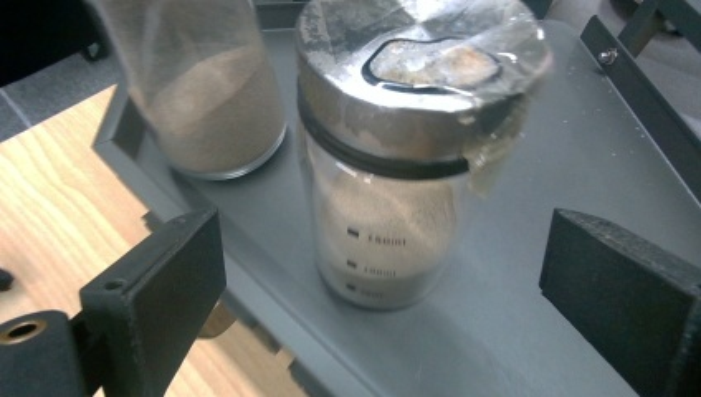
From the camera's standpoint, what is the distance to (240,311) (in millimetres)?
150

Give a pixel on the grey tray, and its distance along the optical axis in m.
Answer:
(581, 149), 0.192 m

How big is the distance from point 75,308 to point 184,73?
0.743 feet

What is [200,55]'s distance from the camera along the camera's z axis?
0.129 m

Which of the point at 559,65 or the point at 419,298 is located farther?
the point at 559,65

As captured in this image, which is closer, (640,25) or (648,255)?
(648,255)

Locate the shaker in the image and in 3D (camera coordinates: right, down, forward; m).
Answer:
[397,166], at (0.011, -0.007, 0.080)

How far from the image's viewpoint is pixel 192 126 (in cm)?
15.0

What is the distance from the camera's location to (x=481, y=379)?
13.0 centimetres

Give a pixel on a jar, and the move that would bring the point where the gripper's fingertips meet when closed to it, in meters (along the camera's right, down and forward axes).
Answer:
(205, 91), offset (-0.065, -0.050, 0.027)

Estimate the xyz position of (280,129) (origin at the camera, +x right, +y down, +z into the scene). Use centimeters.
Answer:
(-3.4, -3.5, 17.8)

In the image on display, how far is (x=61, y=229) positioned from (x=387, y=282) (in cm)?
30.4

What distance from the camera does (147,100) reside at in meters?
0.144

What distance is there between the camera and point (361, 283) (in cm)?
12.8

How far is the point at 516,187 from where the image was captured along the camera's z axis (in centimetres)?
17.8

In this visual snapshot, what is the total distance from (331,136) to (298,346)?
7.7 cm

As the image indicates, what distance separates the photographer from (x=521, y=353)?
13.6cm

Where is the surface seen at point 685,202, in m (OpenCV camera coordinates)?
(0.163, 0.001, 0.172)

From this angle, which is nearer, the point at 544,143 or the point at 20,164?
the point at 544,143

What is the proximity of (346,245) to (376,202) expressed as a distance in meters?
0.025
